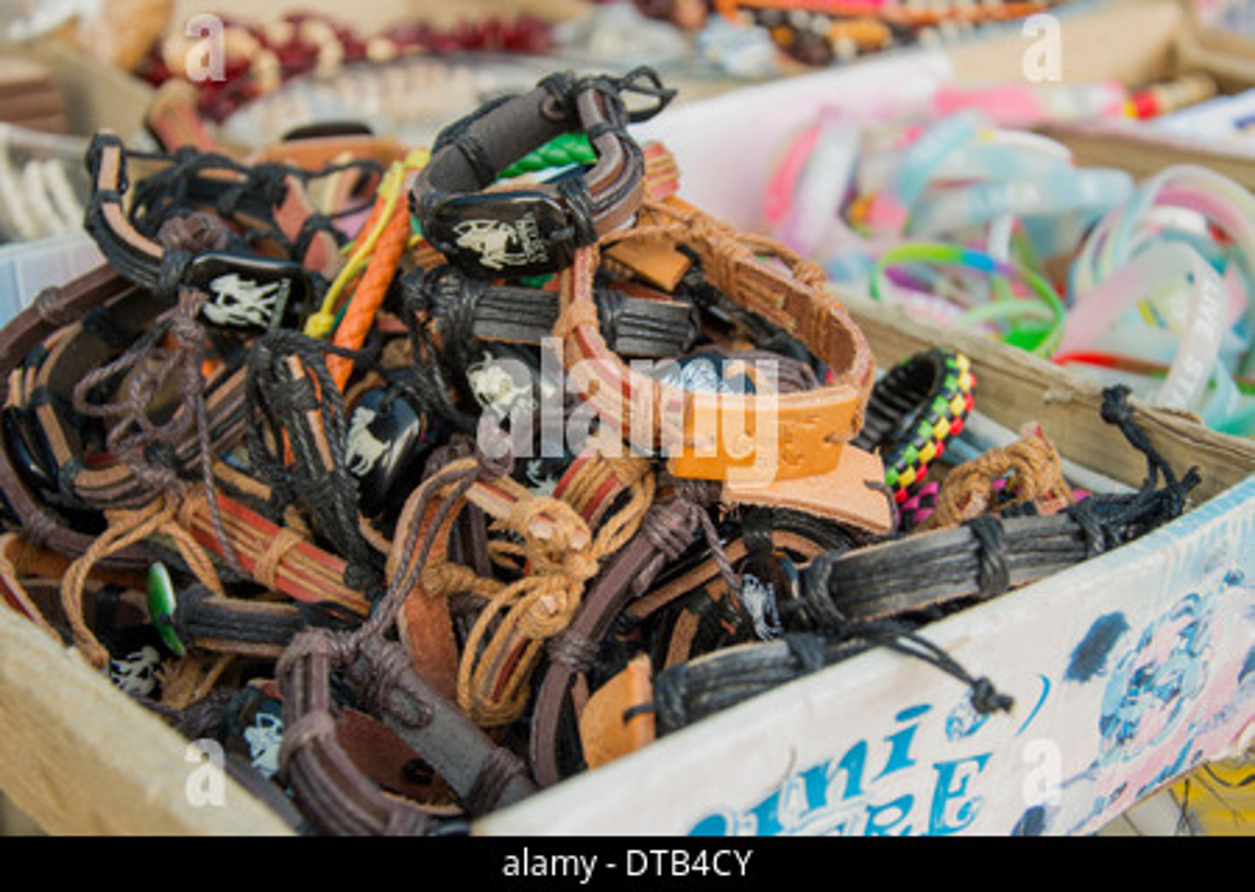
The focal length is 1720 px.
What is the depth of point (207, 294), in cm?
40.4
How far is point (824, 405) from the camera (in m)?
0.342
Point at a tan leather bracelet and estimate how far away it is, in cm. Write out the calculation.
Location: (737, 422)
Edges: (587, 246), (891, 514)
Apparent size = √((891 − 587)² + (514 − 246)²) = 405 px
Actual size ≈ 8.2 cm
Depth = focal length × actual size ÷ apparent size = 1720 × 8.2 ÷ 405 = 34.8 cm
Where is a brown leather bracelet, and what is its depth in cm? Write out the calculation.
Location: (598, 620)
Edges: (534, 776), (679, 497)
Apparent size = √((679 − 534)² + (776 − 497)²) = 314 px
Actual size ≈ 6.5 cm
Depth = focal length × actual size ÷ apparent size = 1720 × 6.5 ÷ 314 = 35.6 cm
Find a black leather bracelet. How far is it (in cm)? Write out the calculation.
Location: (542, 310)
Edges: (408, 285), (695, 327)
Apparent size = √((695 − 408)² + (327 − 285)²) = 290 px
Actual size ≈ 6.4 cm
Depth = focal length × actual size ÷ apparent size = 1720 × 6.4 ÷ 290 = 38.0 cm
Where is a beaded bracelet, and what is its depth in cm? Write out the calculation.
Location: (916, 416)
Edges: (885, 480), (949, 352)
Apparent size = √((949 − 885)² + (480 − 352)²) = 143 px
Actual size ≈ 3.5 cm
Depth = focal length × actual size ÷ apparent size = 1720 × 3.5 ÷ 143 = 42.1 cm
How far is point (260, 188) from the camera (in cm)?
46.3
